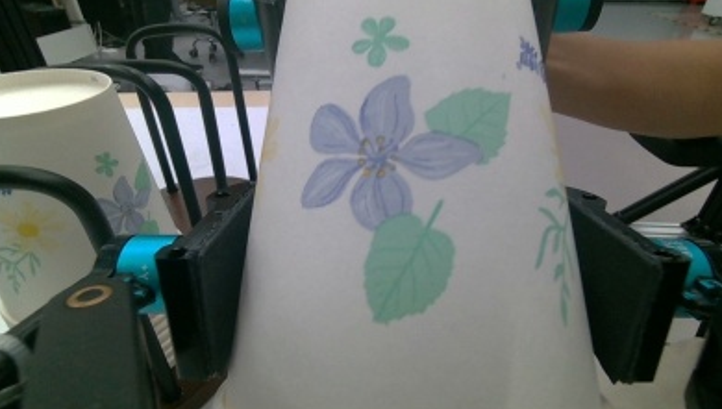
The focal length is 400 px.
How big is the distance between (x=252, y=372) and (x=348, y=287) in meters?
0.023

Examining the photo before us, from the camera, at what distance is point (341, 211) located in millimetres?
65

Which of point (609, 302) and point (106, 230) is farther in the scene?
point (106, 230)

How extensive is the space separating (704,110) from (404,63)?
334mm

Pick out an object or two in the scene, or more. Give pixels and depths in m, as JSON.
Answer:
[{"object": "cup", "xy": [406, 223], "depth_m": 0.063}]

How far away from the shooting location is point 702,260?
7.3 cm

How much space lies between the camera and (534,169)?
0.221ft

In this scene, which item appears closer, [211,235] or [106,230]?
[211,235]

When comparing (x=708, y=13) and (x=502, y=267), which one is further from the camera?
(x=708, y=13)

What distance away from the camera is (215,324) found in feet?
0.241

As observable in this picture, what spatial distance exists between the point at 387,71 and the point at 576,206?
0.167ft

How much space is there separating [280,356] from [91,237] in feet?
0.291

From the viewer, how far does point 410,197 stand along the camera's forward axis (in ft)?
0.210

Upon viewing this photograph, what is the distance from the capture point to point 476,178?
0.064 meters

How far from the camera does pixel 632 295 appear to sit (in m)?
0.070

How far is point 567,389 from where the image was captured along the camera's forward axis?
6.3cm

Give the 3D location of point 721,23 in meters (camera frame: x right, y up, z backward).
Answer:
(3.294, 1.661, -3.637)

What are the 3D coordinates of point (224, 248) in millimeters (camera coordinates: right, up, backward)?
(-26, -9, -77)
